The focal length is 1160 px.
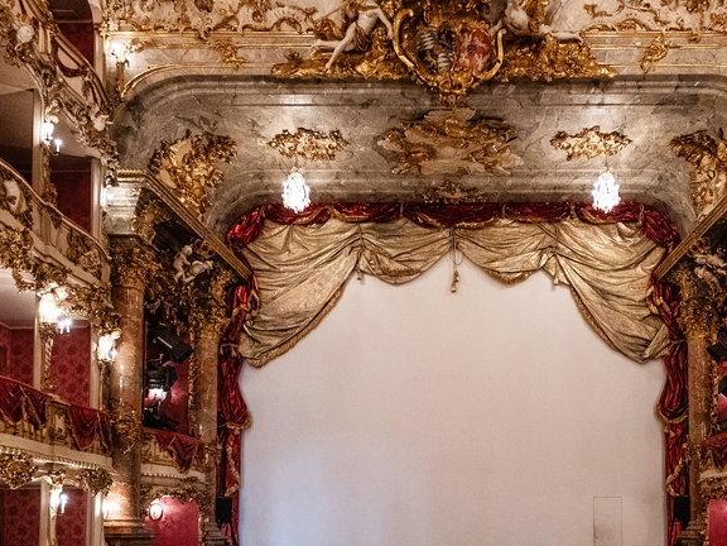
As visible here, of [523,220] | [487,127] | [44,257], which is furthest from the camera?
[523,220]

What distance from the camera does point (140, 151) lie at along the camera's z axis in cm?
1872

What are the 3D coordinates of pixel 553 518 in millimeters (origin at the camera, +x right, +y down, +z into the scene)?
(3708, 4793, 22521)

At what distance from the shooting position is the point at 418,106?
1907 cm

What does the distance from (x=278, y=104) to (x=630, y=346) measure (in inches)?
347

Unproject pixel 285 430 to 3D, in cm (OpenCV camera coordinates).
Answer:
(-155, 313, 2317)

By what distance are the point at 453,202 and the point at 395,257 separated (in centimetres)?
162

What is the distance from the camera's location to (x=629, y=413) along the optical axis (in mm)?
22881

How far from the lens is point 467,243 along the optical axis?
932 inches

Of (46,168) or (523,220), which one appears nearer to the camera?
(46,168)

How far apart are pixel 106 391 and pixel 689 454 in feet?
36.2

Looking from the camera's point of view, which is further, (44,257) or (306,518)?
(306,518)

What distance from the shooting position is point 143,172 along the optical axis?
17.9 metres

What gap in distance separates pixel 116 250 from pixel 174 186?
2.83m

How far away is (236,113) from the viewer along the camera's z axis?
771 inches

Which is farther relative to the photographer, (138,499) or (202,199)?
(202,199)

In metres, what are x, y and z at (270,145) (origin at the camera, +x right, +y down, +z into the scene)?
(-1.67, -2.29, 21.16)

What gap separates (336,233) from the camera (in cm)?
2381

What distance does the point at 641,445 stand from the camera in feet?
74.6

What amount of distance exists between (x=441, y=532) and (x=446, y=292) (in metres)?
4.79

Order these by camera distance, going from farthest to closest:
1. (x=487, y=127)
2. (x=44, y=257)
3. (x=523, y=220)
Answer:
(x=523, y=220) → (x=487, y=127) → (x=44, y=257)

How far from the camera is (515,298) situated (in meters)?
23.5

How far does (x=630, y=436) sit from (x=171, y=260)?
9.55 metres
